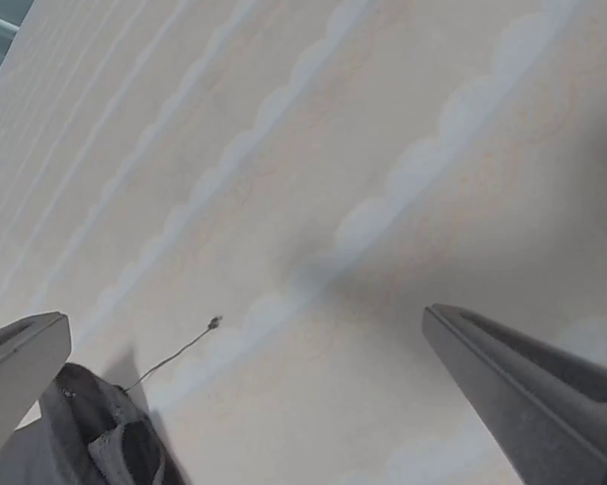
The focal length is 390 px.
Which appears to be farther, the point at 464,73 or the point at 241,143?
the point at 241,143

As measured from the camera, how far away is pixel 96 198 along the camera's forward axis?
280mm

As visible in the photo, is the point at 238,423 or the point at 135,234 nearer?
the point at 238,423

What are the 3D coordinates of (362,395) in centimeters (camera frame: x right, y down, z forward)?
(2.1, 5.4, 14.0)

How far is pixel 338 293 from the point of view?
151 millimetres

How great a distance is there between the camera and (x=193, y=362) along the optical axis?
190 mm

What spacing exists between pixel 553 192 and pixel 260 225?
116 millimetres

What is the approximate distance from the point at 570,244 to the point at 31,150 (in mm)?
553

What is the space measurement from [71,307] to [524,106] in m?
0.314

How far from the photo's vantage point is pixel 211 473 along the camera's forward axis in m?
0.173

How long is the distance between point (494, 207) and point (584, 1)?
0.076 meters

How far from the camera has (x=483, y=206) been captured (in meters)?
0.122

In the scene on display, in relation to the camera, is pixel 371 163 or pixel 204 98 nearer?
pixel 371 163

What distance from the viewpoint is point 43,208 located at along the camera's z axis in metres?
0.359

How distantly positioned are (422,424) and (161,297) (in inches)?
5.79

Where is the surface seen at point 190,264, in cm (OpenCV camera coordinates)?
(-5.8, 1.3, 20.2)

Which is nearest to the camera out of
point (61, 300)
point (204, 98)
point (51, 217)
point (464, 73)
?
point (464, 73)

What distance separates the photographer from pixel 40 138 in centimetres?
41.3

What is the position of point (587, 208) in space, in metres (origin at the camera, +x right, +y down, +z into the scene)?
(0.083, -0.005, 0.104)

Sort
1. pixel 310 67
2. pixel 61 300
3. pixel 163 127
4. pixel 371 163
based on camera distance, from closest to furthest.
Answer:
pixel 371 163 → pixel 310 67 → pixel 163 127 → pixel 61 300

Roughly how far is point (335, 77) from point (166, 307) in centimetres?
14.7

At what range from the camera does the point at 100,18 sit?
362 millimetres

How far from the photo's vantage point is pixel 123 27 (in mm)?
312
